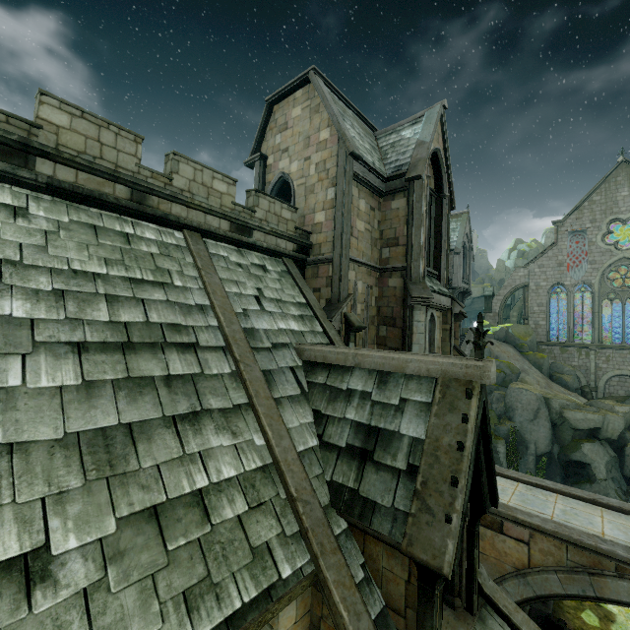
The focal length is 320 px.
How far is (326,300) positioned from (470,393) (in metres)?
7.77

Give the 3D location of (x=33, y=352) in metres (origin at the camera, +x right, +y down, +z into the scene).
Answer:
(-4.43, 0.60, 4.96)

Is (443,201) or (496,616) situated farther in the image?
(443,201)

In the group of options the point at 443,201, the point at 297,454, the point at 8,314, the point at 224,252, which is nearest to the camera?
the point at 8,314

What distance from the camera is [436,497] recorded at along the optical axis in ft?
17.6

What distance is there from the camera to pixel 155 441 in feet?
17.0

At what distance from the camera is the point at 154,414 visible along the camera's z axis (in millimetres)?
5473

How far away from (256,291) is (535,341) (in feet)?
127

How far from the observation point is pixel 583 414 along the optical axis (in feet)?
78.3

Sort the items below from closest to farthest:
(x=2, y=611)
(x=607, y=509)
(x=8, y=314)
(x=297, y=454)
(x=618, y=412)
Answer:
(x=2, y=611) < (x=8, y=314) < (x=297, y=454) < (x=607, y=509) < (x=618, y=412)

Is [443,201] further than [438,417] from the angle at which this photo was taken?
Yes

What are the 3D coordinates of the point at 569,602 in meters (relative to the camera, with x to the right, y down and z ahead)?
(11.31, 12.80, 14.00)

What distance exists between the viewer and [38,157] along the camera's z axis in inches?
277

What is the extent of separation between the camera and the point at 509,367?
3186cm

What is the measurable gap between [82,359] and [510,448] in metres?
29.3

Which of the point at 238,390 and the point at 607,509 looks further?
the point at 607,509

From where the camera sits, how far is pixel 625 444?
79.3ft

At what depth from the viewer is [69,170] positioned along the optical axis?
744 centimetres

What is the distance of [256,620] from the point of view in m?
4.43

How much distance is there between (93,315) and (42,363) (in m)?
1.30

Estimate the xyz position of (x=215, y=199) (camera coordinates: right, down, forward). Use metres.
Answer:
(-3.27, -3.78, 10.30)

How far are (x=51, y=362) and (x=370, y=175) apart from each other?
12.9 meters

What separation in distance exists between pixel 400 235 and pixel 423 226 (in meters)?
1.05
